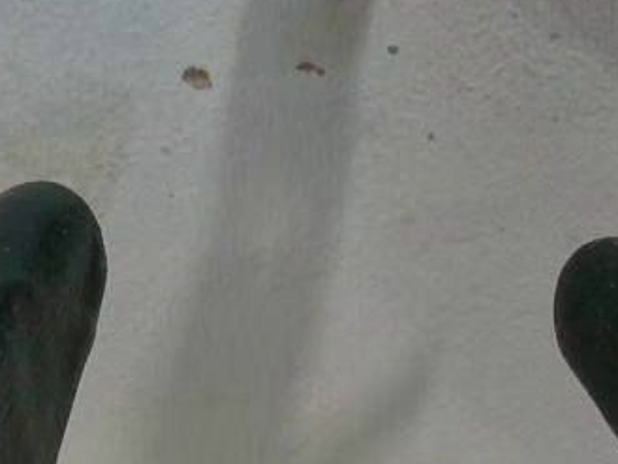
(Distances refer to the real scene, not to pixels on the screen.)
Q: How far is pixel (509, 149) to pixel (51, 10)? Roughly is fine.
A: About 16 cm
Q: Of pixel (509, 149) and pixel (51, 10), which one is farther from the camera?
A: Pixel (509, 149)
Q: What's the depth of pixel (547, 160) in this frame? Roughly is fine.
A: About 27 cm
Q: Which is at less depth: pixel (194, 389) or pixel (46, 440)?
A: Pixel (46, 440)
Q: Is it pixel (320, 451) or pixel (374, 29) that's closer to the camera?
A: Pixel (374, 29)
